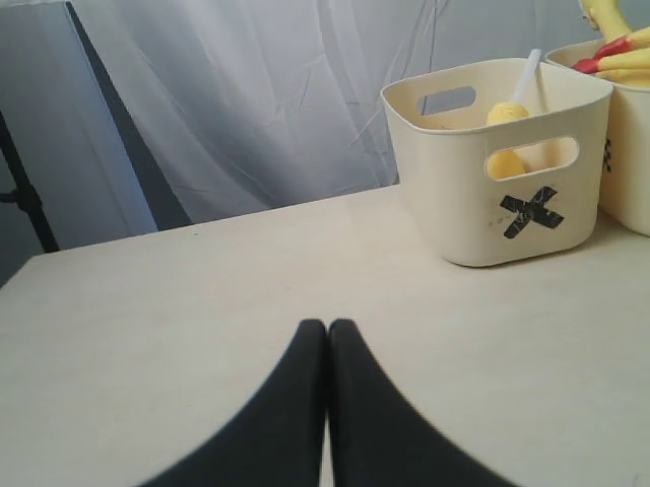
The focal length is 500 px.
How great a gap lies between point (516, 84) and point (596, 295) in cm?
29.1

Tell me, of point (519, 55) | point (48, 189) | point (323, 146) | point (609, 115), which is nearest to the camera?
point (609, 115)

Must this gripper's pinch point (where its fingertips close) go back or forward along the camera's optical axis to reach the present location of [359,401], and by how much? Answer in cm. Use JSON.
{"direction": "back", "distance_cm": 3.9}

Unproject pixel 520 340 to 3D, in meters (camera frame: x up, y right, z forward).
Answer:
(-0.093, 0.153, 0.392)

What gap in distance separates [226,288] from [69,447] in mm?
209

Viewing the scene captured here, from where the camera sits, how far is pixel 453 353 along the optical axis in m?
0.39

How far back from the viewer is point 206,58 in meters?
0.82

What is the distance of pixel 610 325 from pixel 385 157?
510 mm

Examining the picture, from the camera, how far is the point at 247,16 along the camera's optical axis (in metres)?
0.76

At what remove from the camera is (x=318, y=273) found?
535 mm

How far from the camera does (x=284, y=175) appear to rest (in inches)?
35.73

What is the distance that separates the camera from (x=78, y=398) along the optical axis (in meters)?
0.43

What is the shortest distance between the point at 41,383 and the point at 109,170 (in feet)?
2.19

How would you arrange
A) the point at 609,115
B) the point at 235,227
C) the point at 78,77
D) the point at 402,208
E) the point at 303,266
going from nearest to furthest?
the point at 609,115 < the point at 303,266 < the point at 402,208 < the point at 235,227 < the point at 78,77

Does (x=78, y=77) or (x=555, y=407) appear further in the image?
(x=78, y=77)

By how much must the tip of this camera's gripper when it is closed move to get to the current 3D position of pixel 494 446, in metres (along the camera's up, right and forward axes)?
(-0.110, 0.105, 0.197)

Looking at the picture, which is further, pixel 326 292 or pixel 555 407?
pixel 326 292

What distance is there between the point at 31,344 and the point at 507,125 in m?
0.51

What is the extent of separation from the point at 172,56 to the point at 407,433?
0.86 meters

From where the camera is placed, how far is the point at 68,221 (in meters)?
1.11

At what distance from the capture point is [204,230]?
0.70 metres

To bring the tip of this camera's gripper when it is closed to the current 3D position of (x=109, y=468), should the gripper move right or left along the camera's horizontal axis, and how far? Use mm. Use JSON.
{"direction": "left", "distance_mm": 154}

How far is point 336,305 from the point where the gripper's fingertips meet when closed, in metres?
0.36

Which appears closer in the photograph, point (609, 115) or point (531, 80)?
point (609, 115)

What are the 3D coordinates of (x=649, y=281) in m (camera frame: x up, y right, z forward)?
(-0.051, 0.274, 0.424)

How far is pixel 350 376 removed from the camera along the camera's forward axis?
88mm

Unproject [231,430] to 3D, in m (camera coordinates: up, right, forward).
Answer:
(-0.030, -0.013, 0.072)
